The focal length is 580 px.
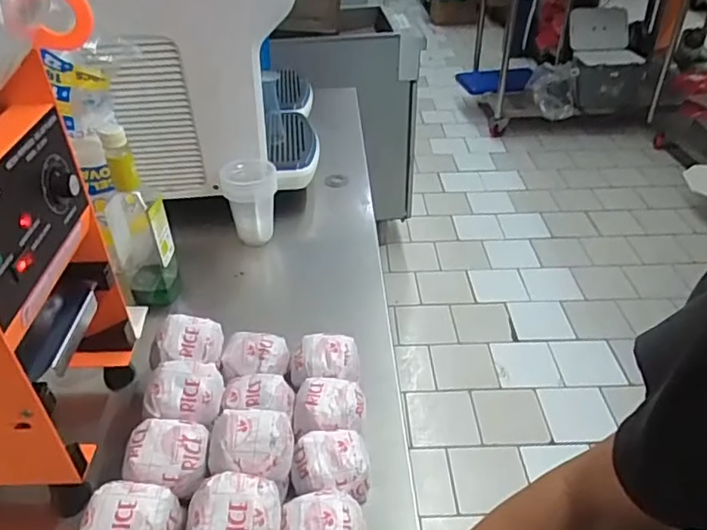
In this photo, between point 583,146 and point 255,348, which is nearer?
point 255,348

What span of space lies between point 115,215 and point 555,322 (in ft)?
4.002

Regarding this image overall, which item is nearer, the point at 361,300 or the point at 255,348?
the point at 255,348

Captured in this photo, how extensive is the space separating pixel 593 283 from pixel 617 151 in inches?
17.86

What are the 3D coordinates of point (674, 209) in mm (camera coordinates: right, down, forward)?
(890, -156, 1611)

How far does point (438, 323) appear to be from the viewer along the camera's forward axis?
1.760 meters

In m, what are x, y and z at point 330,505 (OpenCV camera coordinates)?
(-0.022, 0.227, 0.549)

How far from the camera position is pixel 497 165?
6.523ft

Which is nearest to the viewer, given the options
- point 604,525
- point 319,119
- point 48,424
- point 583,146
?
point 604,525

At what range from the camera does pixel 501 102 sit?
1.898 m

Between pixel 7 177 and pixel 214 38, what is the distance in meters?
0.584

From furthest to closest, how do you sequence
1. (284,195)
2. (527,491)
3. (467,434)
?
1. (467,434)
2. (284,195)
3. (527,491)

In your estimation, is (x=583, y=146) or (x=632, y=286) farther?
(x=583, y=146)

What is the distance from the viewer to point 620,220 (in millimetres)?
1686

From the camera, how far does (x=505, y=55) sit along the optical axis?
6.154 ft

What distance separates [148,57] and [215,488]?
0.548 m

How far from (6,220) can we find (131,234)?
422 millimetres

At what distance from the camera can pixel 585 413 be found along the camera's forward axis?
1437mm

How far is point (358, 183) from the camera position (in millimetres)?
1082

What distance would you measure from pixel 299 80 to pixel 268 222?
37.9 centimetres

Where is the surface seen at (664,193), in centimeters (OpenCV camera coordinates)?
(88.2, -20.2, 164.6)

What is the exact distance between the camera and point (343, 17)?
1.459 metres

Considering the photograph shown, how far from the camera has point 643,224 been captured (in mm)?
1641
